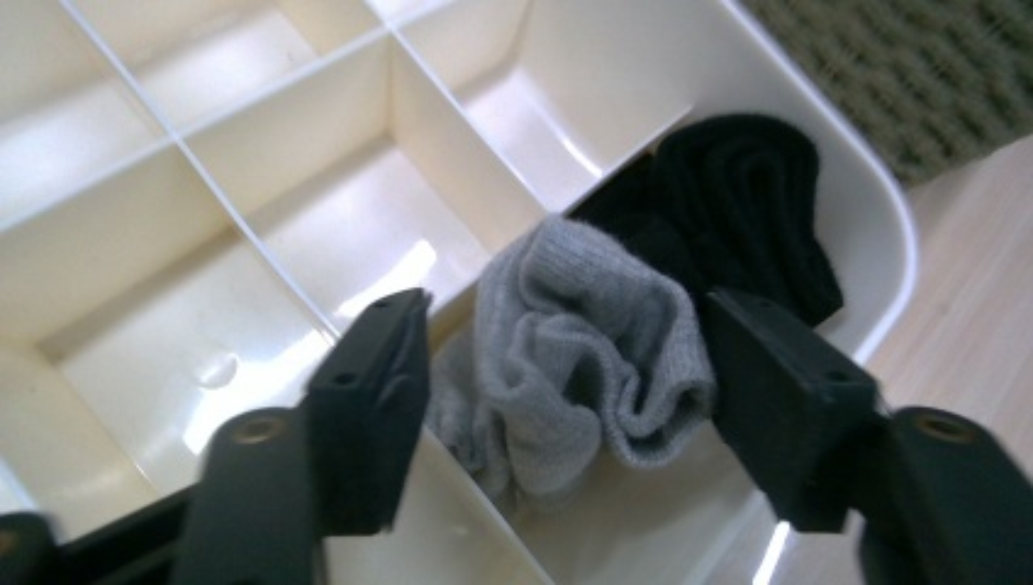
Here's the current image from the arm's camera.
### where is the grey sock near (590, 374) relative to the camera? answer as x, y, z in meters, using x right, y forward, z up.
(0.014, 0.098, -0.015)

